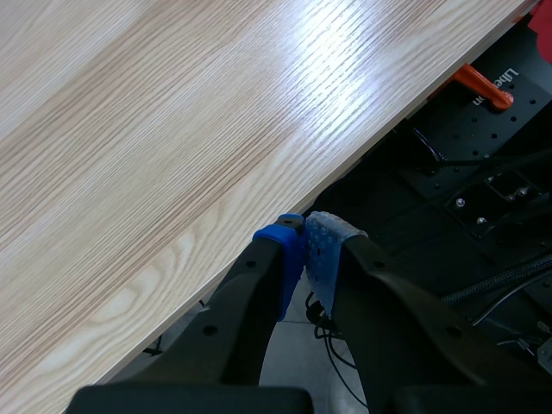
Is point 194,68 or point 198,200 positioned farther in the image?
point 194,68

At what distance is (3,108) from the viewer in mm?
278

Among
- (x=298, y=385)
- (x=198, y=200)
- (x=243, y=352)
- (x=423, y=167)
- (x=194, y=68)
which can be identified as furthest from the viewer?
(x=298, y=385)

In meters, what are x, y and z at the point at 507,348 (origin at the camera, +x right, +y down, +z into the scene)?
(0.221, 0.131, 0.325)

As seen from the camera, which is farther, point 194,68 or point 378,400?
point 194,68

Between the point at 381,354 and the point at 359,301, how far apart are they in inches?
0.56

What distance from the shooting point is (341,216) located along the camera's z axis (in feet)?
1.391

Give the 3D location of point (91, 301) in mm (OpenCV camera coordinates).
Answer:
(-123, 57, 221)

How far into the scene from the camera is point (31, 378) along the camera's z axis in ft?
0.717

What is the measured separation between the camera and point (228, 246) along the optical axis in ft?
0.685

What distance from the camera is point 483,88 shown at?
401mm

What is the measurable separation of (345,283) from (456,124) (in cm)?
39.7

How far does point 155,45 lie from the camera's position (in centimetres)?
25.5

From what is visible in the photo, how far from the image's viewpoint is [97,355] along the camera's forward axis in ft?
0.697

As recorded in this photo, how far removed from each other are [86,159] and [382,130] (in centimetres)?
20.8

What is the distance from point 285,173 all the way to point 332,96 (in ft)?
0.191

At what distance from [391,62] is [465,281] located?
0.899 ft

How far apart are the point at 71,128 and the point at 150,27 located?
0.099 m

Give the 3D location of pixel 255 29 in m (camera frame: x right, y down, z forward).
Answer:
(-0.017, -0.130, 0.237)

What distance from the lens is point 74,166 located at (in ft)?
0.812

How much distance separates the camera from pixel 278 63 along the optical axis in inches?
8.96

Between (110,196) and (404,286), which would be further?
(110,196)

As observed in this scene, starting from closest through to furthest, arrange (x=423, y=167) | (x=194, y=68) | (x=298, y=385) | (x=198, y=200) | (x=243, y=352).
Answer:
(x=243, y=352)
(x=198, y=200)
(x=194, y=68)
(x=423, y=167)
(x=298, y=385)
